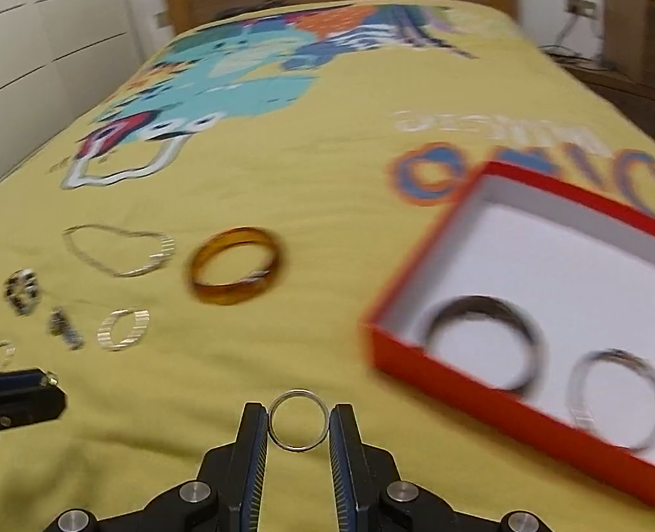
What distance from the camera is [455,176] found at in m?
0.365

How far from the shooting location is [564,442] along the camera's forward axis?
0.497 feet

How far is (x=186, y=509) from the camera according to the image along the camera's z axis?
6.1 cm

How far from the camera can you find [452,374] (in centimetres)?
18.0

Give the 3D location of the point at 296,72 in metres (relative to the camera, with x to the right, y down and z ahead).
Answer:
(-0.059, -0.421, 0.789)

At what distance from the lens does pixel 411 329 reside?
0.778 feet

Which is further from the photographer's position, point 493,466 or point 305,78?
point 305,78

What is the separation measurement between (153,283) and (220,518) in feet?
0.891

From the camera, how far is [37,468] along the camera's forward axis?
0.610 feet

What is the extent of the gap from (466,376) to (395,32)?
1.187 metres

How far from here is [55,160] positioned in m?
0.669

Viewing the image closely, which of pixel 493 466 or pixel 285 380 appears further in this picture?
pixel 285 380

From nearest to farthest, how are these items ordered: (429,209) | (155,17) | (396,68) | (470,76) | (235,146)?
(429,209)
(235,146)
(470,76)
(396,68)
(155,17)

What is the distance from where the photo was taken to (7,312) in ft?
1.025

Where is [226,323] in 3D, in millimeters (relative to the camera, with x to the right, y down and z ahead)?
(-68, 38, 258)

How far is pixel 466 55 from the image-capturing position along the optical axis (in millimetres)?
835

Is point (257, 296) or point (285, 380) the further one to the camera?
point (257, 296)

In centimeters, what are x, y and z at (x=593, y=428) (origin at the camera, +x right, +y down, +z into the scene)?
(15.0, 8.3, 17.1)

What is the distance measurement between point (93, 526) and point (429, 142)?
0.444 m

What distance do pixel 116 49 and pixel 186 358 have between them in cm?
199.0

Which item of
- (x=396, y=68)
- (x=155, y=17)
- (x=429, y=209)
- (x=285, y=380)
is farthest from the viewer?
(x=155, y=17)

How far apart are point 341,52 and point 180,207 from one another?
28.71 inches

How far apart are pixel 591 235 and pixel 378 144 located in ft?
0.795
